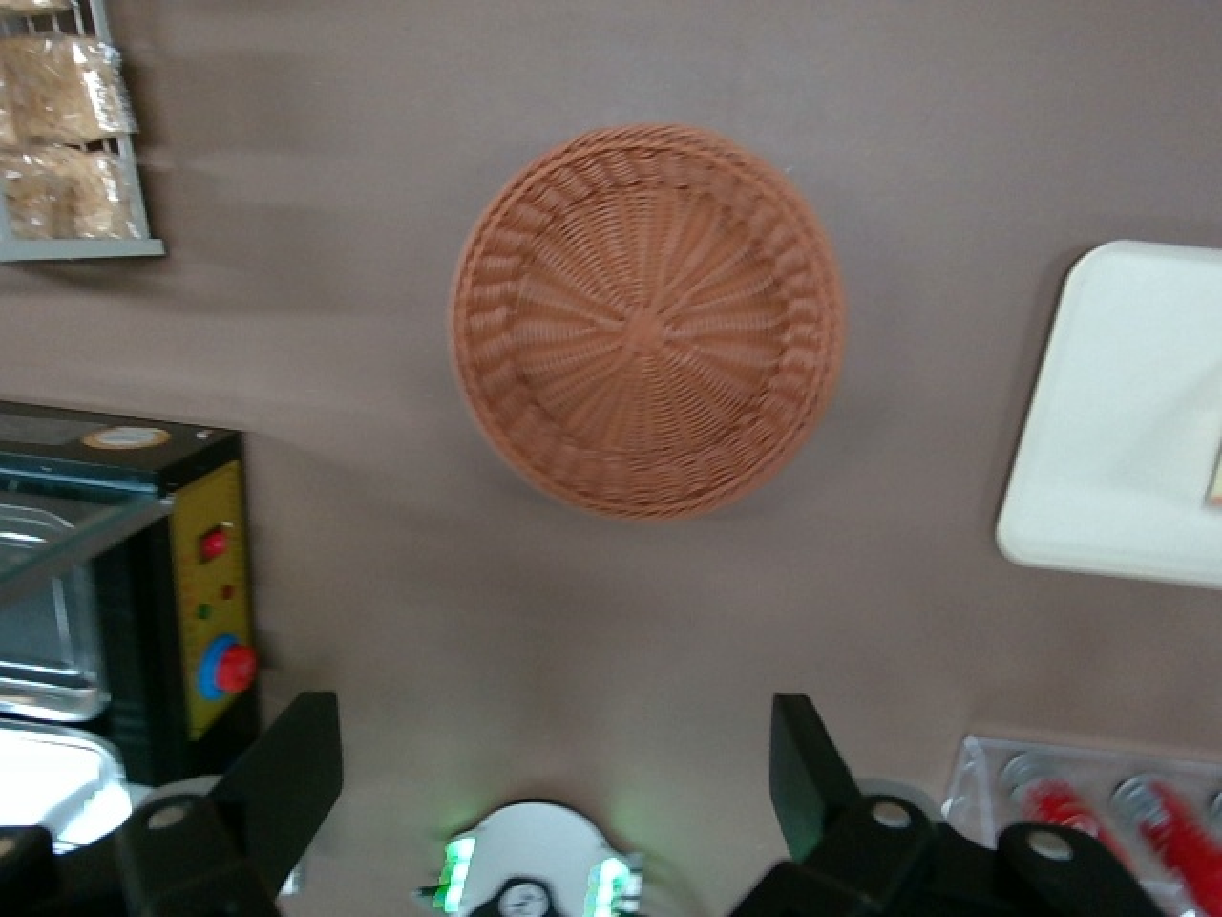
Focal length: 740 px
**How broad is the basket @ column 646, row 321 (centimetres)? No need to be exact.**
29 centimeters

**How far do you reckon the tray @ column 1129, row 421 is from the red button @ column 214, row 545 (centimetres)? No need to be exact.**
77 centimeters

